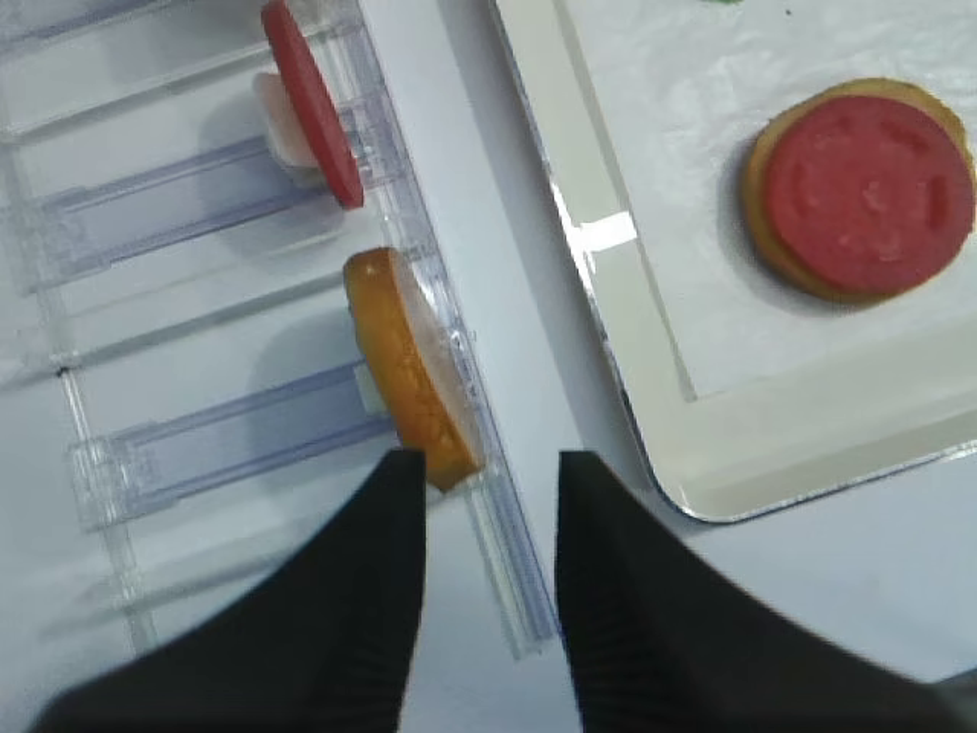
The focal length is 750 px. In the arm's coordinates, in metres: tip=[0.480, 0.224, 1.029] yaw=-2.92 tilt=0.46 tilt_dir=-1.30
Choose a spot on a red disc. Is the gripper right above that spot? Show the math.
Red disc: pixel (870, 205)
Where the gripper would land: (500, 433)
Offset right in the image ≈ 0.153 m
Offset up in the image ≈ 0.094 m
Image right, in the arm's axes = (cos(yaw), sin(yaw)) = (cos(-2.92), sin(-2.92)) = (-0.976, -0.220)
Image up, in the arm's axes = (-sin(yaw), cos(yaw)) = (0.220, -0.976)
Move = offset right · image right + offset up · image up = 0.153 · (-0.976, -0.220) + 0.094 · (0.220, -0.976) = (-0.129, -0.125) m
Goal = tip + move = (0.480, 0.224) + (-0.129, -0.125) = (0.351, 0.099) m
Length of the move = √((-0.129)² + (-0.125)²) = 0.180 m
Lined up (within 0.02 m)? 0.180 ≥ 0.02, so no
